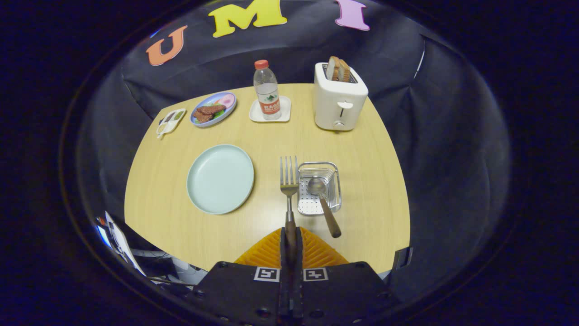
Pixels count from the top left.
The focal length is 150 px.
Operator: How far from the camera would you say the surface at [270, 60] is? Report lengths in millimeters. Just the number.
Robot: 484
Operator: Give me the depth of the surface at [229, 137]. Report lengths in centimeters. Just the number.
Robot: 42.5
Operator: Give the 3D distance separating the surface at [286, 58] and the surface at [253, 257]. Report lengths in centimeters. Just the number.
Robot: 74.2
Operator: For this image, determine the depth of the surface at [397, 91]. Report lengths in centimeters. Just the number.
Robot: 51.9
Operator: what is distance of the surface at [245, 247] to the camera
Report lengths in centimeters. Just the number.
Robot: 27.9
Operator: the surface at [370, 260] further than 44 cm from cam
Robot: No
